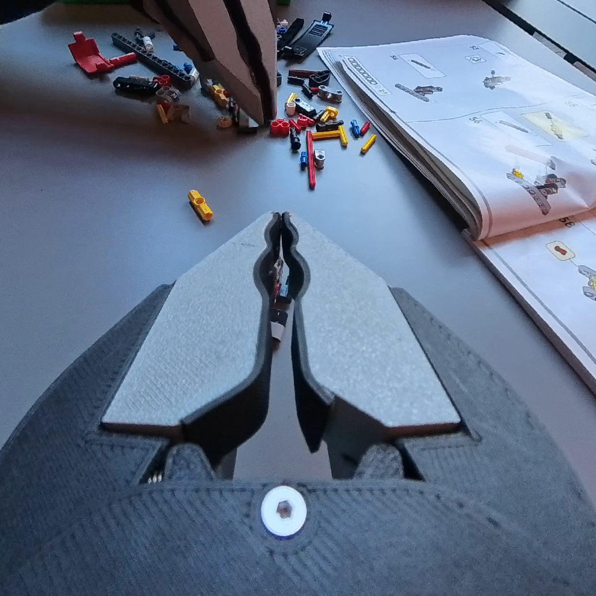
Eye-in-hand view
(1) Compute the depth of the surface at (514, 172) in camera coordinates.
[a] 25.4 centimeters
[b] 43.5 centimeters
Solution: a
(2) I want to know how far the surface at (105, 260) is from the camera.
[a] 21.8 centimeters
[b] 33.6 centimeters
Solution: a
(3) Report the depth value at the surface at (259, 308).
[a] 6.4 centimeters
[b] 4.5 centimeters
[c] 9.1 centimeters
[d] 3.1 centimeters
Solution: c
(4) Would you say the surface at (58, 250) or the surface at (366, 305) is farther from the camera?
[a] the surface at (366, 305)
[b] the surface at (58, 250)
Solution: b
(5) The surface at (72, 570) — depth?
[a] 4.8 centimeters
[b] 9.7 centimeters
Solution: a
(6) What's the depth to the surface at (137, 25)?
[a] 18.2 centimeters
[b] 36.7 centimeters
[c] 25.8 centimeters
Solution: b
(7) Taking depth into account, what's the distance between the surface at (514, 172) and the surface at (366, 305)?
[a] 22.6 centimeters
[b] 14.7 centimeters
Solution: a
